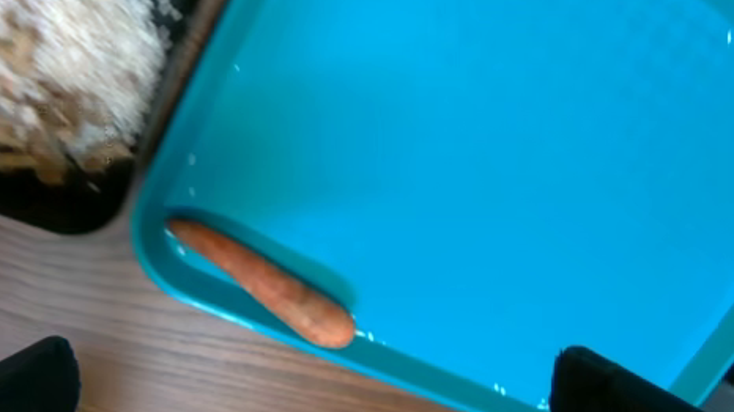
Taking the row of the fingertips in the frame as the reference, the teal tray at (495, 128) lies above it.
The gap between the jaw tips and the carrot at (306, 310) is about 19 centimetres.
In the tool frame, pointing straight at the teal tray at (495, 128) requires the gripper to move down.
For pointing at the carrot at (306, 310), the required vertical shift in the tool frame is down.
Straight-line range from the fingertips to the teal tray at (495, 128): 24 centimetres.
